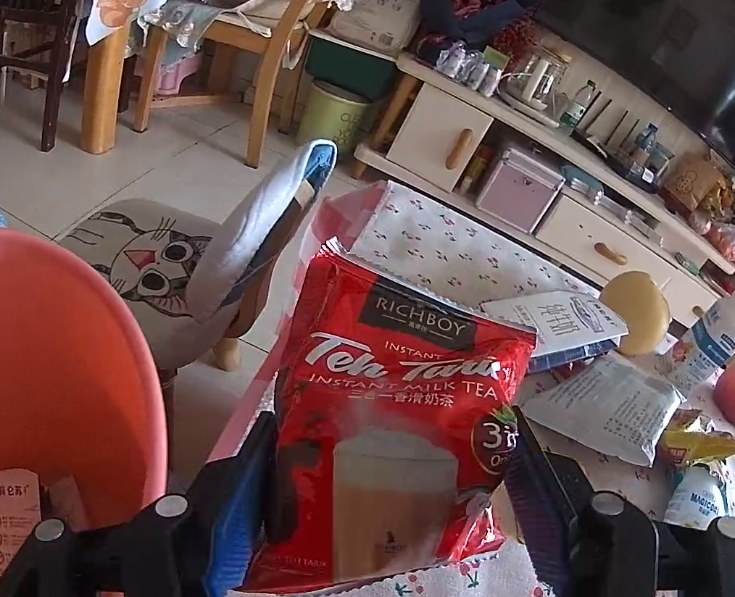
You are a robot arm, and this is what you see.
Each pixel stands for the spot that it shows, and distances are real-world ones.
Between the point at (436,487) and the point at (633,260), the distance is 157.3 centimetres.
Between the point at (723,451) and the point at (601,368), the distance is 12.6 centimetres.
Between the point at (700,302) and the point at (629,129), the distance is 73.1 centimetres.
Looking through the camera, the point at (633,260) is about 136.0 centimetres away.
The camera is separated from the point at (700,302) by 138.0 centimetres.
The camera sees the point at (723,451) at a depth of 24.1 centimetres.
